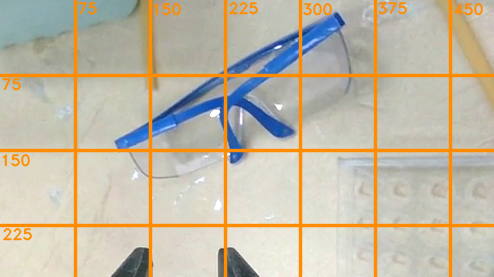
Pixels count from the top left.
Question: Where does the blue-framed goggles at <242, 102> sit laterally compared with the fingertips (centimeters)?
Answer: 3.3 cm right.

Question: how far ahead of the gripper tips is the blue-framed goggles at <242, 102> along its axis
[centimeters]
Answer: 14.5 cm.

